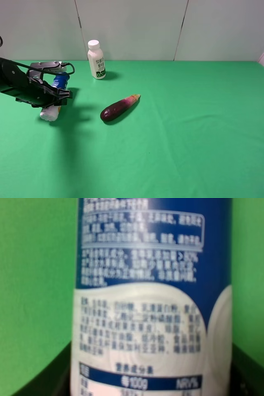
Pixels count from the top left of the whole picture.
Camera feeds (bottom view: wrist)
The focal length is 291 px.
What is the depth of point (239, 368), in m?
0.086
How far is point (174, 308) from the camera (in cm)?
7.3
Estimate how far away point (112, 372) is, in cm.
7.5
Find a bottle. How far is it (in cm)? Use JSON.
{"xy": [153, 281], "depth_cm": 7.3}
